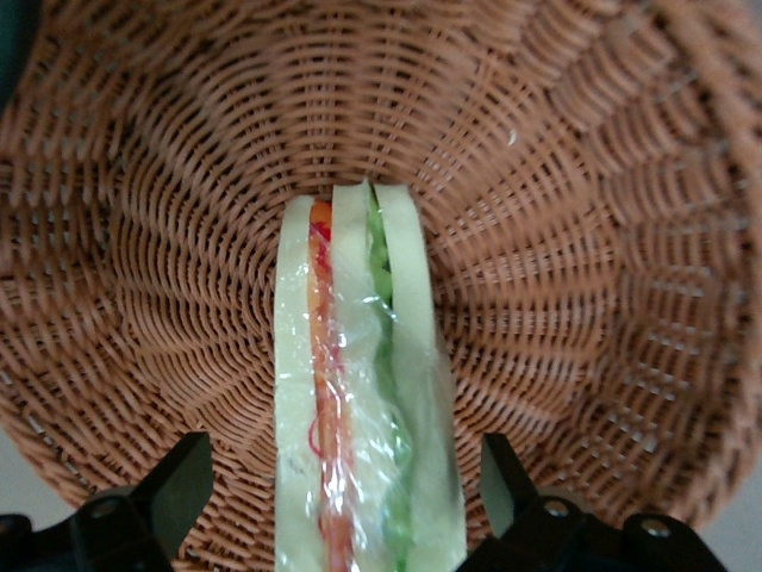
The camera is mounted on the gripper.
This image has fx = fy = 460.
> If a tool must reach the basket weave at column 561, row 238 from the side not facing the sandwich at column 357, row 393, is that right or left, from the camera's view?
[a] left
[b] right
[b]
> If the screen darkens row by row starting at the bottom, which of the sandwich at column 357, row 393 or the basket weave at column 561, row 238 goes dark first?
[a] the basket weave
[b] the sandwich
[b]
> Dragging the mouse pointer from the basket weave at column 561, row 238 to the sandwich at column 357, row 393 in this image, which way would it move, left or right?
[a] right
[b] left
[b]
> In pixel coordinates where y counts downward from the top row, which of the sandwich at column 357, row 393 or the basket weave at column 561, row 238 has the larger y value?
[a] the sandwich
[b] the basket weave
[a]
